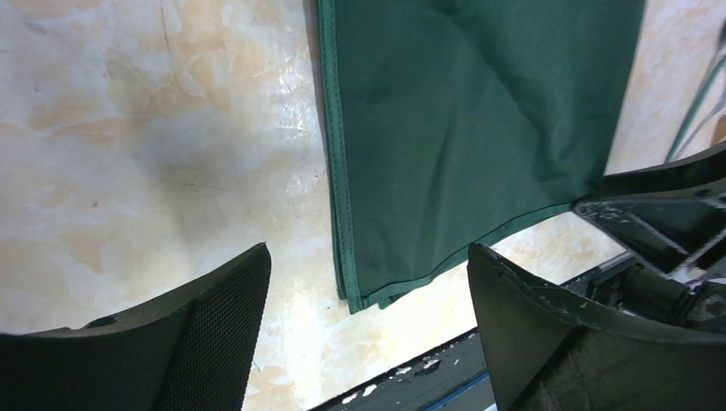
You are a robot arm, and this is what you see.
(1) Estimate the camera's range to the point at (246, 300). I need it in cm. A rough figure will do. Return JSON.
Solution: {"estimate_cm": 12}
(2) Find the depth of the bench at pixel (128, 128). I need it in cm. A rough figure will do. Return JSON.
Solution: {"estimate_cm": 13}
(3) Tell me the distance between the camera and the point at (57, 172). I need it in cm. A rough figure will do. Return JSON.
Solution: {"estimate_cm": 12}
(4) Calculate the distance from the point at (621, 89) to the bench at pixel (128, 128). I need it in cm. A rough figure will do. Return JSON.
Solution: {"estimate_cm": 36}
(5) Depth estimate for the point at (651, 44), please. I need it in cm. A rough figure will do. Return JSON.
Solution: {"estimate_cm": 32}
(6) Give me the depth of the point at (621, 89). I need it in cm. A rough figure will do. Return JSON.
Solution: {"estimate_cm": 31}
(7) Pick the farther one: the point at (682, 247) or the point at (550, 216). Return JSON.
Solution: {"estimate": "point at (550, 216)"}
